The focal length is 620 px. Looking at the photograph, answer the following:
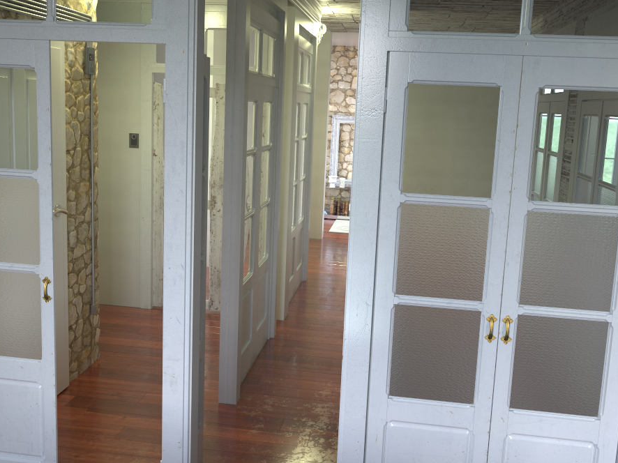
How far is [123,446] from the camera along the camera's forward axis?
11.8 ft

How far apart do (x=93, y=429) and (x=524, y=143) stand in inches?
116

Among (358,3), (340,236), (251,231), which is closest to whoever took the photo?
(251,231)

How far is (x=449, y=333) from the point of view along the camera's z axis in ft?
8.54

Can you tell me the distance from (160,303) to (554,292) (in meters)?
4.17

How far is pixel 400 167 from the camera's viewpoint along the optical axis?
8.16 ft

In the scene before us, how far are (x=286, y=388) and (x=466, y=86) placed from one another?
2699mm

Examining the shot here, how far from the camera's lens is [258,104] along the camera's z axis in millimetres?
4269

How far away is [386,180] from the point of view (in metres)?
2.50

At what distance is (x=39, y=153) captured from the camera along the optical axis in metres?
2.71

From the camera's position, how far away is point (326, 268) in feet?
24.8

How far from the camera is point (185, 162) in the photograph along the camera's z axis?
260 centimetres

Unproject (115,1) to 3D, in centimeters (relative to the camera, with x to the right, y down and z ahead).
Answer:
(-81, -96, 254)

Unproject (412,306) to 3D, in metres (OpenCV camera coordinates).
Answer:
(0.43, 0.31, 2.60)

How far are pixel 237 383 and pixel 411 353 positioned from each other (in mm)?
1788

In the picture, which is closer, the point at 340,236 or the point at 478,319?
the point at 478,319

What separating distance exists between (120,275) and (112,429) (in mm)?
2324

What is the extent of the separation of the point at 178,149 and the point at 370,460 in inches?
62.0

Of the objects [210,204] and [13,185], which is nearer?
[13,185]

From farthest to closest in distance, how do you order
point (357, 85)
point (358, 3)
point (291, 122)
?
1. point (358, 3)
2. point (291, 122)
3. point (357, 85)

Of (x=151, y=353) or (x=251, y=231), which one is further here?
(x=151, y=353)

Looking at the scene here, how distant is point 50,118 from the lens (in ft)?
8.76

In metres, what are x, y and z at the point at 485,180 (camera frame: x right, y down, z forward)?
(0.71, -0.21, 2.46)
